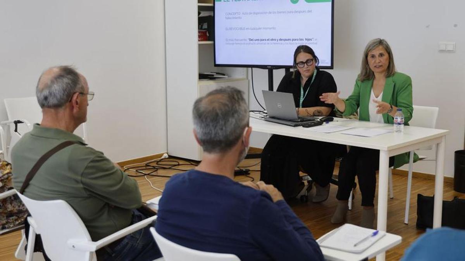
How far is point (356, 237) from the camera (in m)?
1.986
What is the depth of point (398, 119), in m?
3.635
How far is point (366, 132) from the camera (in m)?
3.572
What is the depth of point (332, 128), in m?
3.720
